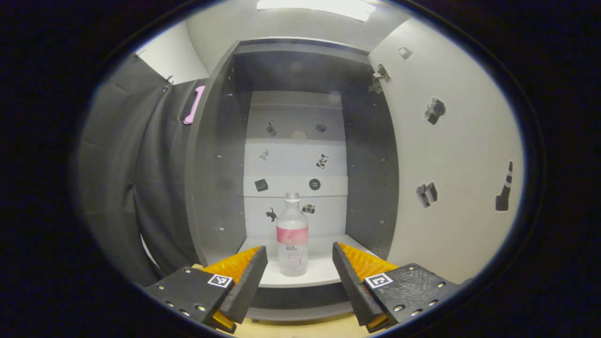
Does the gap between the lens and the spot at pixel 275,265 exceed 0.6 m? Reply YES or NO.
NO.

